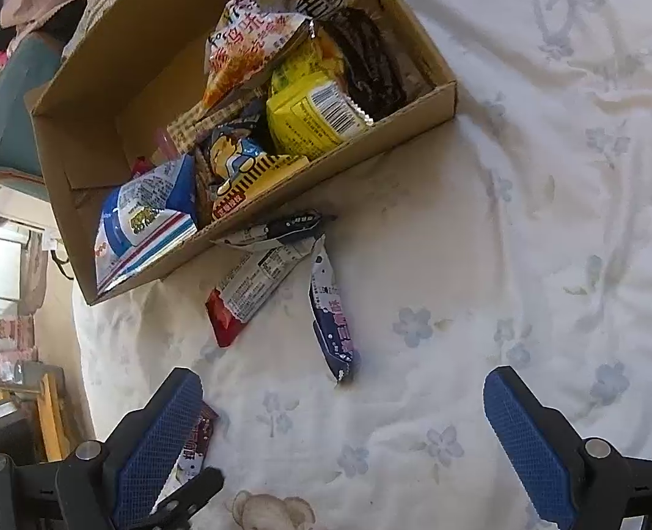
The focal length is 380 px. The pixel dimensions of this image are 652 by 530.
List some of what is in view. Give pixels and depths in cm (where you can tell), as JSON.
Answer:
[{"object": "chocolate bar", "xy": [195, 441]}, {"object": "box", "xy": [162, 39], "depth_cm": 24.9}, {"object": "red packet", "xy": [241, 299], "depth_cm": 25.9}]

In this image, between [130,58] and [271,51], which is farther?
[130,58]

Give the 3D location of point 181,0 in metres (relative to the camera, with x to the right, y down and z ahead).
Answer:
(-0.111, -0.198, 0.217)

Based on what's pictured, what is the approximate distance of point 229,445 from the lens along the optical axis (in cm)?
25.1

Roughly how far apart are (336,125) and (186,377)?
143 mm

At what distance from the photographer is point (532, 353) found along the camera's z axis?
0.165 metres

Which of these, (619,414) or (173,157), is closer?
(619,414)

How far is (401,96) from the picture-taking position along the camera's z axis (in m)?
0.228

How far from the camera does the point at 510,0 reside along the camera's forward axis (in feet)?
0.638

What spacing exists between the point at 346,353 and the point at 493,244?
4.03 inches

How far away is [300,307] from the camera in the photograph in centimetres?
24.6

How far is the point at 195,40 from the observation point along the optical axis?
0.273 meters

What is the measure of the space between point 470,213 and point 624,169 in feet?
0.310

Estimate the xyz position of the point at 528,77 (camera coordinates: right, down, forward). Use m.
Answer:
(0.124, -0.117, 0.187)

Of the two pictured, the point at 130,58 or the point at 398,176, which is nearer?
the point at 398,176

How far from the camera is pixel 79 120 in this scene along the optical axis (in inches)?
10.96

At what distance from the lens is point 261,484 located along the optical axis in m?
0.229

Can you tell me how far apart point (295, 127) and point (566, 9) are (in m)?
0.203
